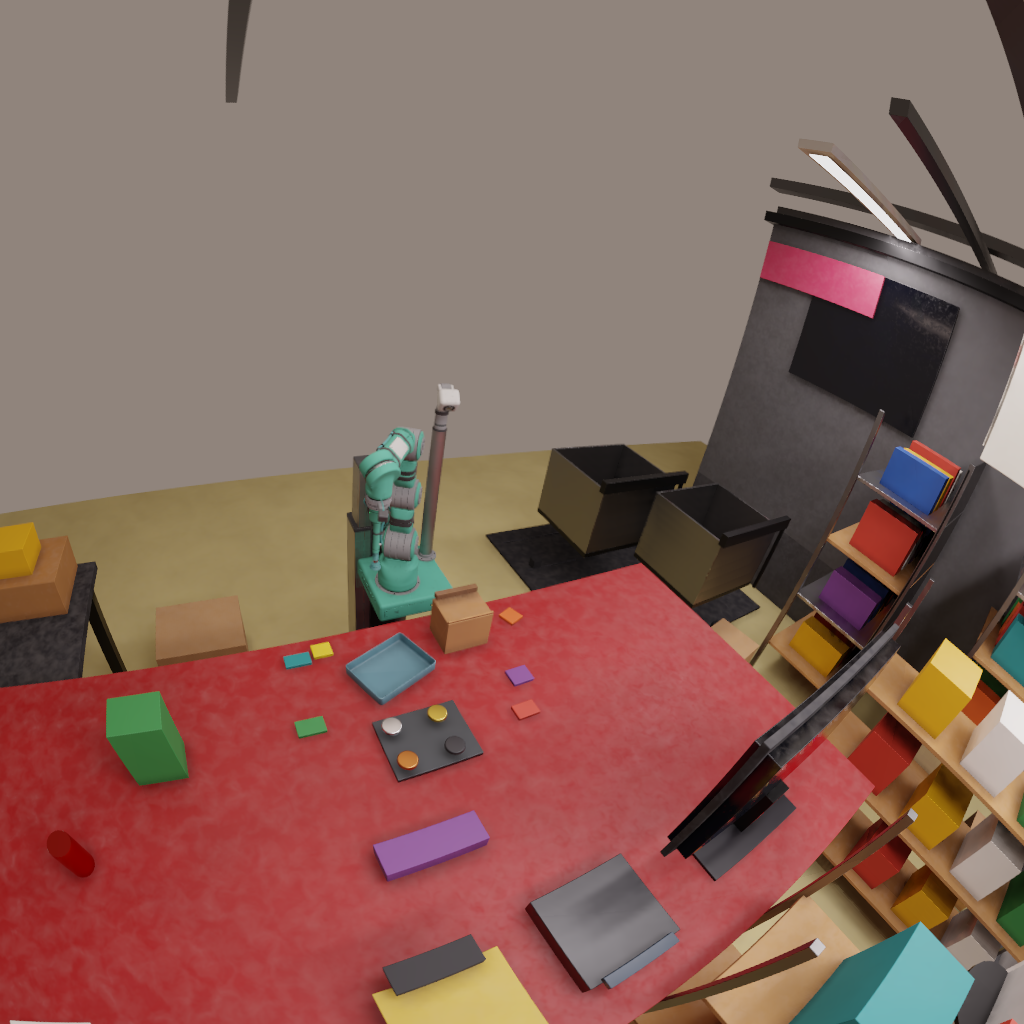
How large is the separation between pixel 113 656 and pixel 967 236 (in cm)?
469.7

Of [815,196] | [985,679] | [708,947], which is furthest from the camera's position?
[815,196]

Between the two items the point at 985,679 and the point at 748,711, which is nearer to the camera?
the point at 748,711

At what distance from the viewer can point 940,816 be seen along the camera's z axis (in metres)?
1.233

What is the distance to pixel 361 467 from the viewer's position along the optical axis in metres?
1.221

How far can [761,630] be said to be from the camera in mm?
3344

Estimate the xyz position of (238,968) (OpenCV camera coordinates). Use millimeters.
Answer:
(-542, 905, 628)

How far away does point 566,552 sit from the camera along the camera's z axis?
3.734m

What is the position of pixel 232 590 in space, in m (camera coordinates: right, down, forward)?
(-1.683, 0.473, 2.763)

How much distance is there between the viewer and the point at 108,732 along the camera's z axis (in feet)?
2.613

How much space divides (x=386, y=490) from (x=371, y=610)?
42.56 inches

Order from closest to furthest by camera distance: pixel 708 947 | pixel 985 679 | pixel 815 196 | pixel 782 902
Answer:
pixel 708 947, pixel 782 902, pixel 985 679, pixel 815 196

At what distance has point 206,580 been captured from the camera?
109.27 inches

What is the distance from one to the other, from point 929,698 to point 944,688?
74mm

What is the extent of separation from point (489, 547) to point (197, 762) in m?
2.746

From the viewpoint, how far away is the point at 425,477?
14.336 feet

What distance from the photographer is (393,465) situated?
1.223m

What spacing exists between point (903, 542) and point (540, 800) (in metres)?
2.277

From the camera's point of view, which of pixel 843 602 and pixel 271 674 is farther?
pixel 843 602

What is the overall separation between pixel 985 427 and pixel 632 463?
235.6 centimetres

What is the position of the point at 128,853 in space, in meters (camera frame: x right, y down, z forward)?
(-0.862, 0.768, 0.745)

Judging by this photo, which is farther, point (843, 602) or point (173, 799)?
point (843, 602)

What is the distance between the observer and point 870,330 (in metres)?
2.648
